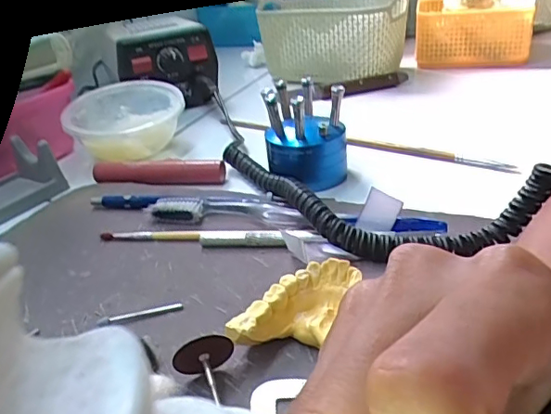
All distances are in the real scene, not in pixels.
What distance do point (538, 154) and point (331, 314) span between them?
535 millimetres

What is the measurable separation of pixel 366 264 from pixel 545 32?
2.012 feet

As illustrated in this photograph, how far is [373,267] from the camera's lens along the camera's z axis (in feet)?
0.957

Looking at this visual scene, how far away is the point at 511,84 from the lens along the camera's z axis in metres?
0.567

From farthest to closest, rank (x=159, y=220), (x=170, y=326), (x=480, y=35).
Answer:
(x=480, y=35)
(x=159, y=220)
(x=170, y=326)

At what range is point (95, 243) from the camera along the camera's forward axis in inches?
13.38

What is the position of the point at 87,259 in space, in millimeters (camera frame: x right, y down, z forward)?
(-114, 32, 324)

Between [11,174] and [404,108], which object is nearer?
[11,174]

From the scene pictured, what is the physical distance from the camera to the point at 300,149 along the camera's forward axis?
1.198 ft

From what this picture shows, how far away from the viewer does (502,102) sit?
57.7 cm

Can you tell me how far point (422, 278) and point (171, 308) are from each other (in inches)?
6.78

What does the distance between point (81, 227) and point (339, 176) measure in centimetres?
18.2

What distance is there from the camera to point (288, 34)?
1.952 ft

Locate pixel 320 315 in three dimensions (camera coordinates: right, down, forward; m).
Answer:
(0.020, 0.048, 0.238)

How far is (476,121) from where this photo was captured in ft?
1.983

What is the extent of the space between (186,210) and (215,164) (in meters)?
0.065

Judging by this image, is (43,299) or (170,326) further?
(43,299)

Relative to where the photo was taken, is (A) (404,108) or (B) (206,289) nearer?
(B) (206,289)

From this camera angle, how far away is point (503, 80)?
57.1 cm

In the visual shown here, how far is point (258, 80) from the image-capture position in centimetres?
72.8

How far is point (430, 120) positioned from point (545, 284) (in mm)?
502

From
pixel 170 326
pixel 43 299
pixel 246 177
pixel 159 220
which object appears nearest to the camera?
pixel 170 326

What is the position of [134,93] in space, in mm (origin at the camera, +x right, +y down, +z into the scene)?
(-128, -103, 485)
